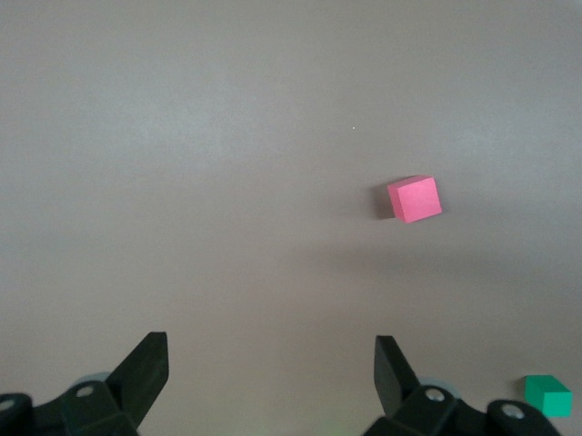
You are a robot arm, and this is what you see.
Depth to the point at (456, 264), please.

0.632 m

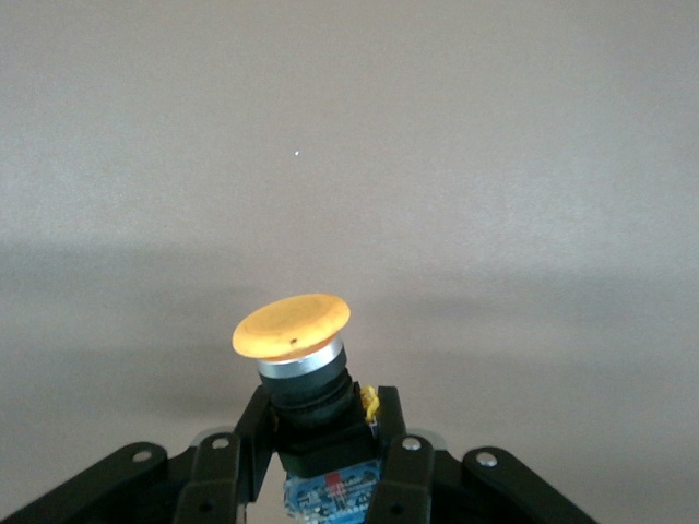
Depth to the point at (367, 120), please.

0.253 m

